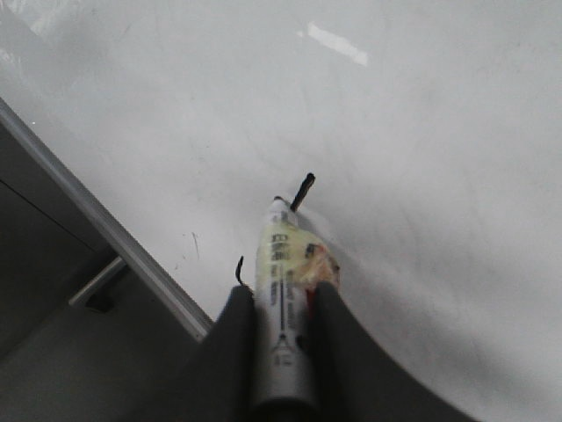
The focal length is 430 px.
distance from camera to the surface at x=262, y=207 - 0.226 m
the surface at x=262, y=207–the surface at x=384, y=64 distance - 0.094 m
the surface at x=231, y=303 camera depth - 0.101 m
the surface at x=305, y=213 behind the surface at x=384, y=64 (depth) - 0.038 m
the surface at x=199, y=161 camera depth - 0.250 m
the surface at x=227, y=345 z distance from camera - 0.083 m
